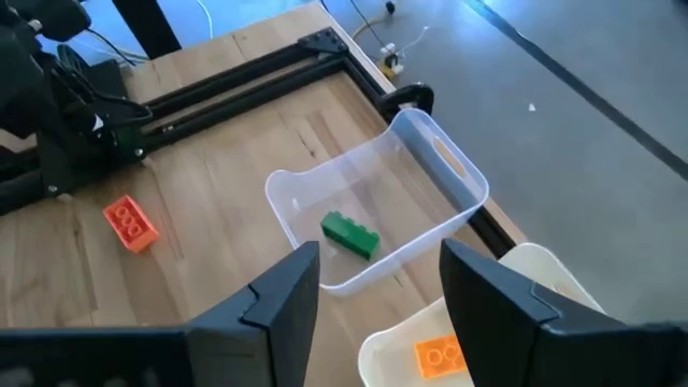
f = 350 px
**Could the gripper sweep through the whole left half of the photo and hit the orange-red block at column 127, row 219?**
yes

**If the camera photo were rotated 360 degrees, which side of the green block at column 347, row 232 would the orange-red block at column 127, row 219 appear on: right or left?**
left

